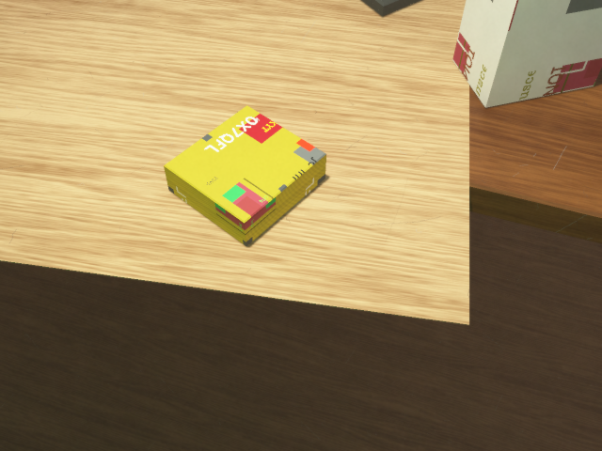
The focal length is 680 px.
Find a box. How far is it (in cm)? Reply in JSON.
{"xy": [245, 174], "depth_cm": 44.4}
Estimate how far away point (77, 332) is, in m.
1.147
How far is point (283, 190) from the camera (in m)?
0.437
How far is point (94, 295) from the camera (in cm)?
119.3
